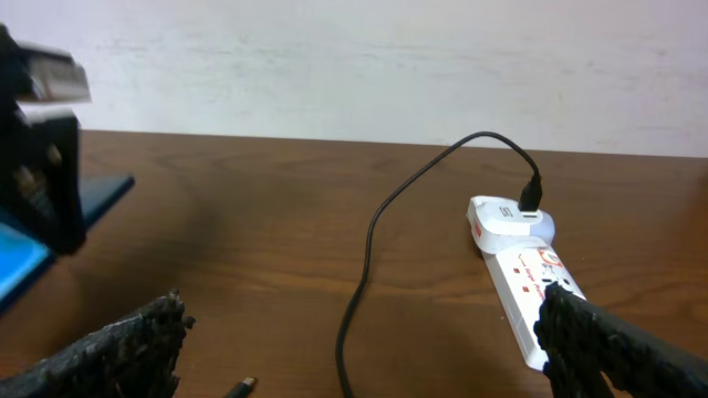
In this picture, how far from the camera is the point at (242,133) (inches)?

around 24.7 inches

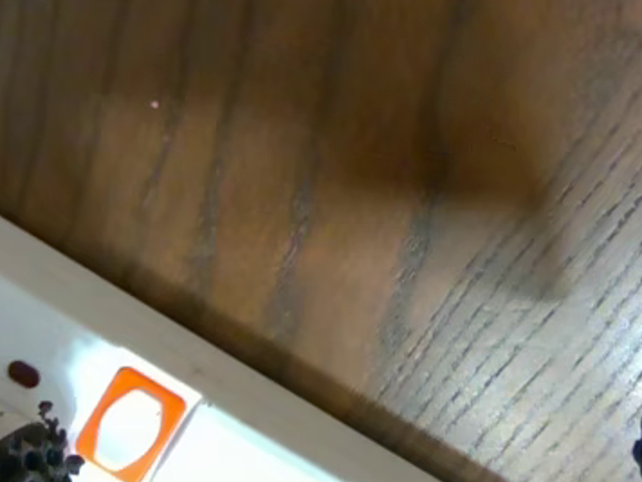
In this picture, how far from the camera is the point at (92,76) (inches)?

around 4.7 inches

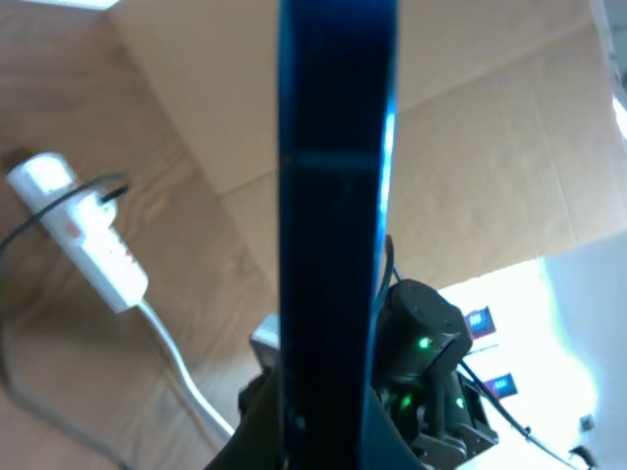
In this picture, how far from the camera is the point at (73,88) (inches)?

around 25.4 inches

